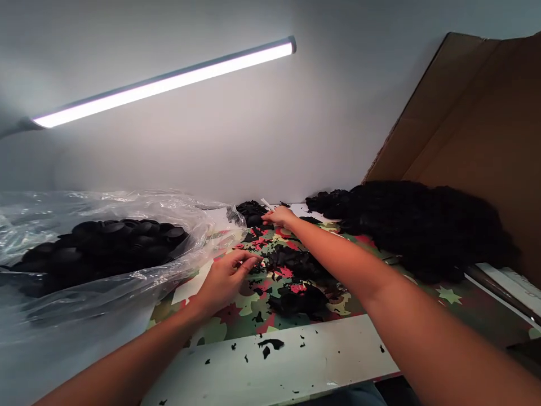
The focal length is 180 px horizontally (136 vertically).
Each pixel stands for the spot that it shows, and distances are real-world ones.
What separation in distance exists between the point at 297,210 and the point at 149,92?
0.50 metres

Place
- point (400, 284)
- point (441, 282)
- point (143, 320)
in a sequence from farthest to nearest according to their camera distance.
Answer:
point (441, 282) > point (143, 320) > point (400, 284)

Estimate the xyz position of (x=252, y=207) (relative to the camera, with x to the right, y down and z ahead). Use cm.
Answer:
(-5.8, 1.8, 56.5)

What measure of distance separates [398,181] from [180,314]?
2.329ft

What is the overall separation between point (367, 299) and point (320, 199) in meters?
0.37

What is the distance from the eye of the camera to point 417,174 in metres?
0.53

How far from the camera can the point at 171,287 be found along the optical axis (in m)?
0.32

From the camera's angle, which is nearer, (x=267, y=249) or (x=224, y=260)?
(x=224, y=260)

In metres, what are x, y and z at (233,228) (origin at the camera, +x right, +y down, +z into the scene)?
(-0.103, 0.093, 0.491)

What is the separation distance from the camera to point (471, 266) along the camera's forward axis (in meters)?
0.38

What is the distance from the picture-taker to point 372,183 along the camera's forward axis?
0.60 metres

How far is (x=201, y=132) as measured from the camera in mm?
592

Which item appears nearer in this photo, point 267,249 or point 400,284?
point 400,284

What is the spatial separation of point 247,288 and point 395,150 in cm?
61.8

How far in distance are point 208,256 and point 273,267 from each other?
0.14m

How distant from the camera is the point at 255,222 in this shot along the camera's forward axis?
0.51 meters

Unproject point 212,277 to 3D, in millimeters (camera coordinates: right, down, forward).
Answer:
(-92, 155, 284)

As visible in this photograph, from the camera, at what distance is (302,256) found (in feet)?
1.23

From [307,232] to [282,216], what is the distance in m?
0.10

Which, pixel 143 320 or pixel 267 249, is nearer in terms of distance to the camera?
pixel 143 320

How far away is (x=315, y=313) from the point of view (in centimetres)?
30.4

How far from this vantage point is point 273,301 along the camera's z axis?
29.9 centimetres

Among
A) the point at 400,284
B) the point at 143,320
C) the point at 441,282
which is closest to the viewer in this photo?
the point at 400,284
